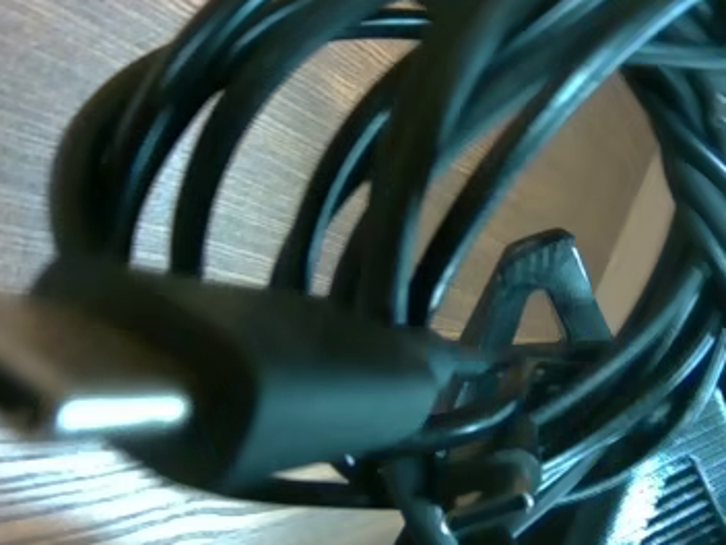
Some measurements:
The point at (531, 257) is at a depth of 0.145 m.
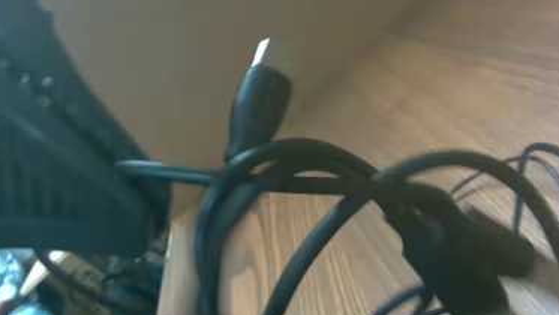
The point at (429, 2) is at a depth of 0.771 m.
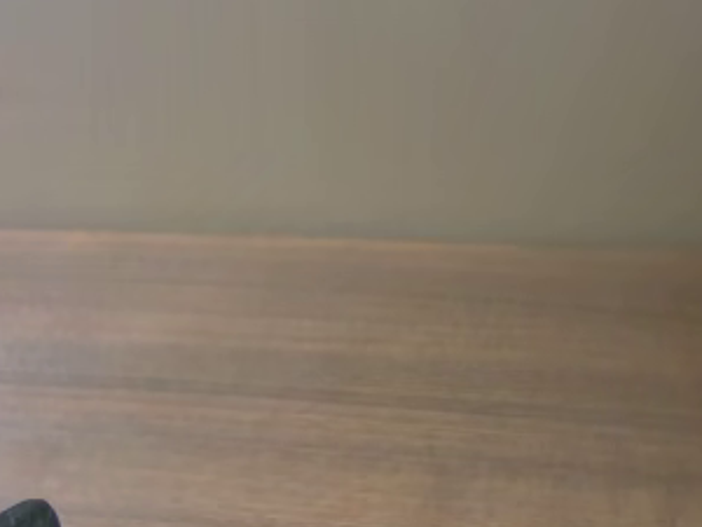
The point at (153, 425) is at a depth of 0.434 m.
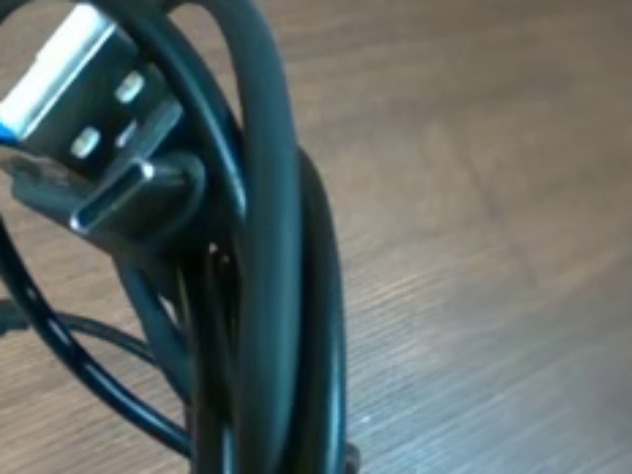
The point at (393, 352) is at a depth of 0.361 m.
